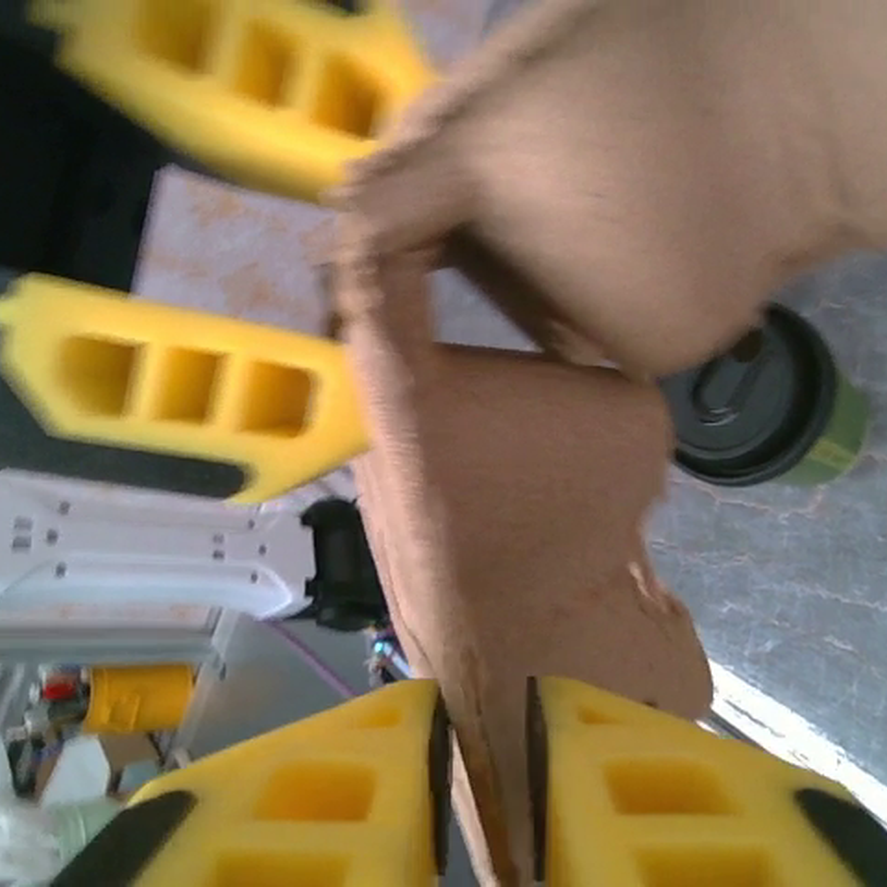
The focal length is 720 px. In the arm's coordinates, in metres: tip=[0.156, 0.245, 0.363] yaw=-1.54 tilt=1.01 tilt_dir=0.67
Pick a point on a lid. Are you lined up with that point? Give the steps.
Lid: pixel (751, 411)
Going straight down, the gripper lands at: (492, 709)
Offset right in the image ≈ -0.058 m (measured in the arm's xy plane; from this camera angle, the point appears right of the landing spot)
Offset up in the image ≈ 0.111 m
Image right, in the arm's axes = (cos(yaw), sin(yaw)) = (cos(-1.54), sin(-1.54)) = (0.031, -1.000)
Image up, in the arm's axes = (-sin(yaw), cos(yaw)) = (1.000, 0.031)
Move = offset right × image right + offset up × image up = -0.058 × (0.031, -1.000) + 0.111 × (1.000, 0.031) = (0.109, 0.061) m
New position = tip + move = (0.156, 0.245) + (0.109, 0.061) = (0.265, 0.306) m
Distance to move = √(0.109² + 0.061²) = 0.125 m
Lined up (within 0.02 m)? 0.125 ≥ 0.02, so no
